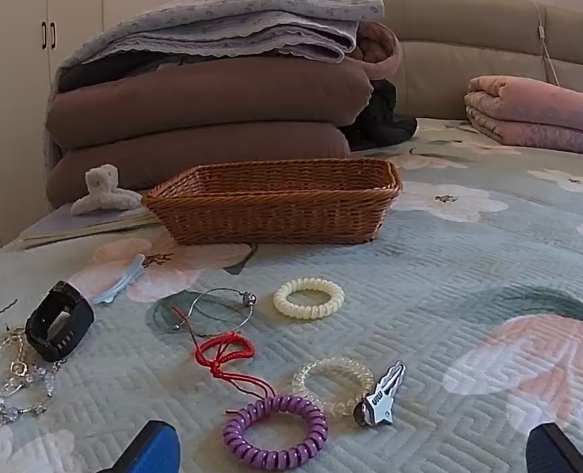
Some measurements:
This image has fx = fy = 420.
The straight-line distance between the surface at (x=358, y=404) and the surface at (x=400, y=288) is 6 inches.
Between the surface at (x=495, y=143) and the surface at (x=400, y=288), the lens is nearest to the surface at (x=400, y=288).
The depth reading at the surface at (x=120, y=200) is 24 inches.
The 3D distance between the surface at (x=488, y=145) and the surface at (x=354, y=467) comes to 45 inches.
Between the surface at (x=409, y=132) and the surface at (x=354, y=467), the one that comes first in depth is the surface at (x=354, y=467).
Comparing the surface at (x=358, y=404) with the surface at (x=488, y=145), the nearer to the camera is the surface at (x=358, y=404).
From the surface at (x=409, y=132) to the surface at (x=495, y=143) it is 11 inches.
